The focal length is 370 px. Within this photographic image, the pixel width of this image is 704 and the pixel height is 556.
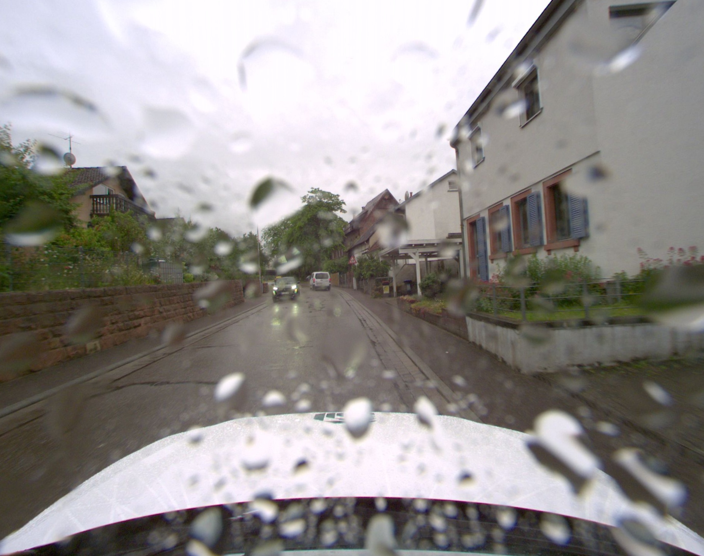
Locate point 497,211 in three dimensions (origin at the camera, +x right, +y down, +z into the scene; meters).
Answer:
(4.77, -2.17, 12.32)

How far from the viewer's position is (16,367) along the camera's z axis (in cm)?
612

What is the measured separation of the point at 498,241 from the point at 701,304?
6555mm

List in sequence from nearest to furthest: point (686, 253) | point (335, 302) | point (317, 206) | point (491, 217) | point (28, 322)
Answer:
point (28, 322) → point (686, 253) → point (491, 217) → point (335, 302) → point (317, 206)

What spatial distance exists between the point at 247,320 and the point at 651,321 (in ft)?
38.1

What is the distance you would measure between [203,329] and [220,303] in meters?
6.47

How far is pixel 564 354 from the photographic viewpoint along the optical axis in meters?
5.26

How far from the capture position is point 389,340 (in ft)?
27.9

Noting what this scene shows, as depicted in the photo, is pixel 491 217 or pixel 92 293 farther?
pixel 491 217

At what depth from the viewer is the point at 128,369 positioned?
22.4ft

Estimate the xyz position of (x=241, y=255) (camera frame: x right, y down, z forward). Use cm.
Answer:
(-1624, -331, 5379)

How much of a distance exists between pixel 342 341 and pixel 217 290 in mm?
11157

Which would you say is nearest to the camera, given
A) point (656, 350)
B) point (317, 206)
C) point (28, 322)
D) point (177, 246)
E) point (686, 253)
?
point (656, 350)

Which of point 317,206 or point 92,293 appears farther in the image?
point 317,206

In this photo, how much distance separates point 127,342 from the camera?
30.3 feet

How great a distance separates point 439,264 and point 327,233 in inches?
1749

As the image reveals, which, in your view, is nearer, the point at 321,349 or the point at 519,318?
the point at 519,318

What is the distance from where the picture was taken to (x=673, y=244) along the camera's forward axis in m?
7.37

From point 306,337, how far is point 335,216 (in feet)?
177

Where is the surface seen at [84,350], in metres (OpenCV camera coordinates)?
(-5.69, 1.53, 7.71)

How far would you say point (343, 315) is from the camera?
13757mm

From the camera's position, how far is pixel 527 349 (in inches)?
208

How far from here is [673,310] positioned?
6.14 metres
